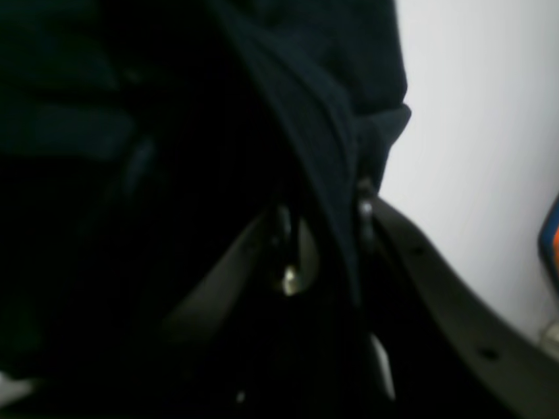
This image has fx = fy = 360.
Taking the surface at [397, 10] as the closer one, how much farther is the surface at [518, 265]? 20.4 centimetres
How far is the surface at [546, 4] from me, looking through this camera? 35.2 centimetres
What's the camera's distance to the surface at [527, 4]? 33.6 centimetres
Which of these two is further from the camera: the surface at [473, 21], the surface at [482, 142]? The surface at [482, 142]
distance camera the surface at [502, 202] 39.6 centimetres
